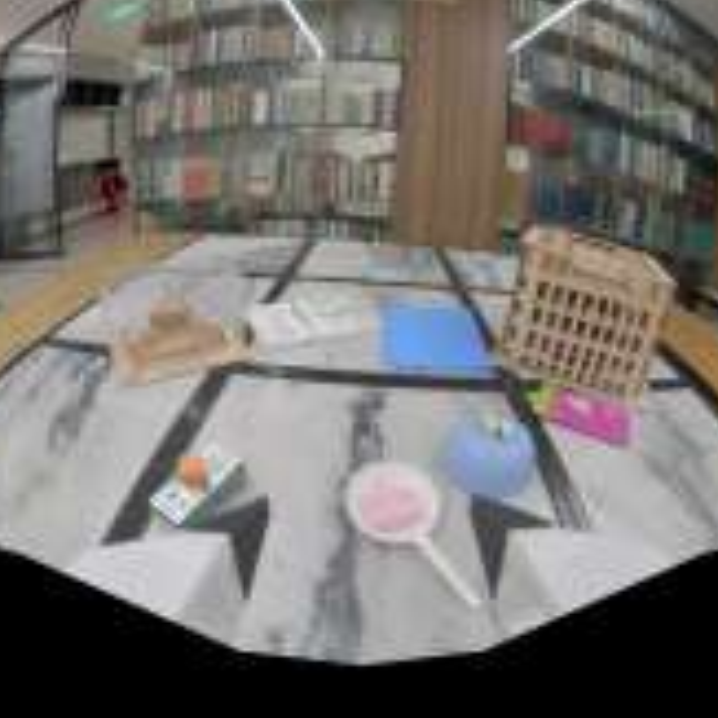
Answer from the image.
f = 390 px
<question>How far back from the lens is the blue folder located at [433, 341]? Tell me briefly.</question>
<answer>Roughly 0.88 m from the viewpoint.</answer>
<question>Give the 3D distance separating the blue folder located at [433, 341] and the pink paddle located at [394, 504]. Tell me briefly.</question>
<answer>Approximately 0.51 m.</answer>
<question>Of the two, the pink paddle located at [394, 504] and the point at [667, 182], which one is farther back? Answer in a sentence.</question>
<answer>The point at [667, 182], it's more distant.</answer>
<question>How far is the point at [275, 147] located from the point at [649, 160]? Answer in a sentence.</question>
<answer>They're about 2.76 m apart.</answer>
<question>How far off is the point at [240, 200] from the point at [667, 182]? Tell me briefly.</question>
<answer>Best guess: 3.29 m.</answer>
